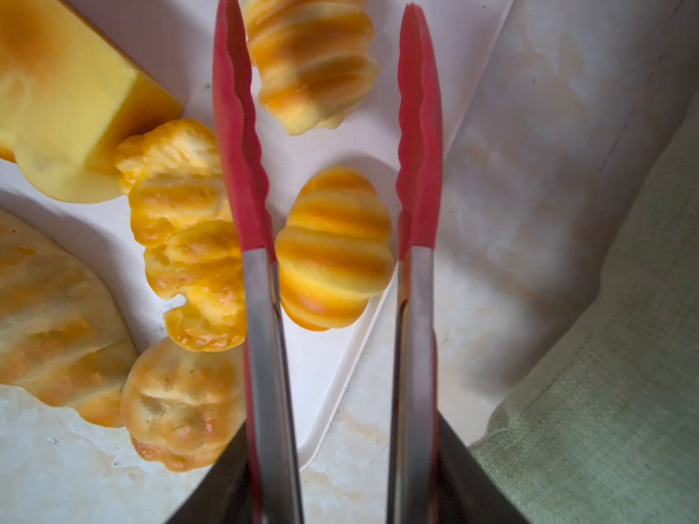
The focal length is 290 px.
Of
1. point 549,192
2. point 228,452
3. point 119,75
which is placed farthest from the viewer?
point 549,192

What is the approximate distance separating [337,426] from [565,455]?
0.449ft

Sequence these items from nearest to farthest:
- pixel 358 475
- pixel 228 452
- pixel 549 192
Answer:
pixel 228 452 → pixel 549 192 → pixel 358 475

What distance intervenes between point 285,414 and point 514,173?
0.194 meters

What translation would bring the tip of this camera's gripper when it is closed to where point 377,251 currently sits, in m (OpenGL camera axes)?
(0.017, 0.055, -0.063)

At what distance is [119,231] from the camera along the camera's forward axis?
184 millimetres

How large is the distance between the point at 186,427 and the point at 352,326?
4.35 inches

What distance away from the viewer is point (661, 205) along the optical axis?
0.144 metres

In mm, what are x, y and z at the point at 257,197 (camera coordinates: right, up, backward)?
(-25, 16, -78)

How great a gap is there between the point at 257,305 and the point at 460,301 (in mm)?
167

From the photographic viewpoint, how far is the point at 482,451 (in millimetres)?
163

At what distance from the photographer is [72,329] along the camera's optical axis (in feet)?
0.527

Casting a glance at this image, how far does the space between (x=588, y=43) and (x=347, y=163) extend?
6.30 inches

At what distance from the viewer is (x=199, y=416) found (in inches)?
6.34

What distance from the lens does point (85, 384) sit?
165 mm

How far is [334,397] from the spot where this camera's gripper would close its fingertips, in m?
0.121

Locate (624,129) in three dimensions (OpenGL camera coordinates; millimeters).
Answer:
(174, 78, -191)

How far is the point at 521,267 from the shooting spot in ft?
0.668

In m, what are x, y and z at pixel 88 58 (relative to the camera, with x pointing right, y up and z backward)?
(-0.117, 0.086, -0.127)

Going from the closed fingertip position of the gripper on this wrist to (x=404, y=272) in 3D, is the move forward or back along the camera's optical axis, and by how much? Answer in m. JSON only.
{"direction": "back", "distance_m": 0.017}

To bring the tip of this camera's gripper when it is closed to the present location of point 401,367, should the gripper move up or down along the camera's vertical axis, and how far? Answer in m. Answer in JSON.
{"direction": "up", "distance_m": 0.025}

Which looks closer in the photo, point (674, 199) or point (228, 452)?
point (228, 452)

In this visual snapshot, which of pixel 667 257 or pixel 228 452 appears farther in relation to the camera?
pixel 667 257

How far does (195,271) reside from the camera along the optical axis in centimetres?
14.9

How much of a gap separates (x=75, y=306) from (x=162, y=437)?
0.085m

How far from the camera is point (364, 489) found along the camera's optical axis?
22.8cm
